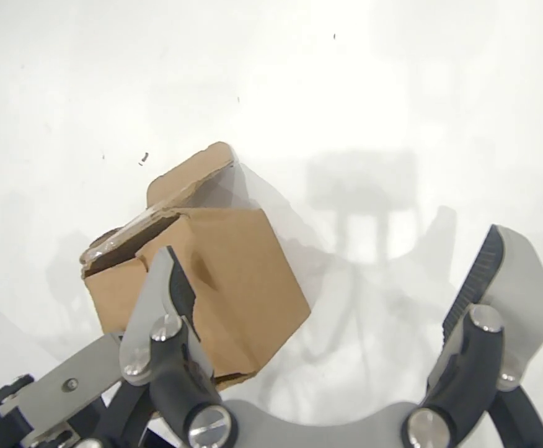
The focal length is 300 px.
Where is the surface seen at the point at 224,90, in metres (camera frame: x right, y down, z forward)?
(-0.032, -0.096, 0.220)

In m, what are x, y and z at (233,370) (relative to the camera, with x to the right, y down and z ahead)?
(-0.017, 0.072, 0.149)

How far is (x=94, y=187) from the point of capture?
0.271 m

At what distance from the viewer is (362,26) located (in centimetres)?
18.1

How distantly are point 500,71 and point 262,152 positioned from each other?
0.151m

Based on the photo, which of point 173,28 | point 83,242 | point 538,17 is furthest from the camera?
point 83,242

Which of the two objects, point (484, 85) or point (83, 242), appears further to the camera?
point (83, 242)

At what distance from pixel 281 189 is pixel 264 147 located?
3.2 centimetres

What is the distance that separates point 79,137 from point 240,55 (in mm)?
164

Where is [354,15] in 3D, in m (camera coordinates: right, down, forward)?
(0.054, -0.133, 0.183)

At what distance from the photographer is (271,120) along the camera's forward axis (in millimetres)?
206

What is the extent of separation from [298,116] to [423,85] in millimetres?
79

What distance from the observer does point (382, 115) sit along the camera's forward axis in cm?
17.7

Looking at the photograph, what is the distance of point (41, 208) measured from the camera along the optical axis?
299mm

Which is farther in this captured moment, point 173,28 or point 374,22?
point 173,28

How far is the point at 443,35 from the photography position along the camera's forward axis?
0.163m

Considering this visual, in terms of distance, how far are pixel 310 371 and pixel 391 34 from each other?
0.224 metres

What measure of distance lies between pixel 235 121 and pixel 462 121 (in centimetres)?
14.7

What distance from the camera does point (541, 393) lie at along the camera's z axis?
0.144 m

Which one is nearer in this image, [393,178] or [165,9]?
[393,178]

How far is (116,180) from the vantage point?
0.261m

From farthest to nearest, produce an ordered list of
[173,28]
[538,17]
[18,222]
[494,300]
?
1. [18,222]
2. [173,28]
3. [538,17]
4. [494,300]

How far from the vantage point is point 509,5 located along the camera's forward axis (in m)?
0.148
